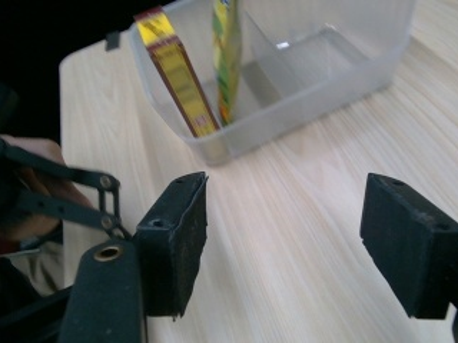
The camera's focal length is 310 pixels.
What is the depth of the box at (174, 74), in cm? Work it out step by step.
Actual size ~ 2.1 cm
Edges: (164, 80), (190, 66)
Size in pixels = sqrt((190 - 164)**2 + (80 - 66)**2) = 30 px
Distance = focal length * actual size / size in pixels = 310 * 2.1 / 30 = 21.7 cm
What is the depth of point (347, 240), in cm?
23.8
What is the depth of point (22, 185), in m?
0.167
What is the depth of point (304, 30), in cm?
37.8
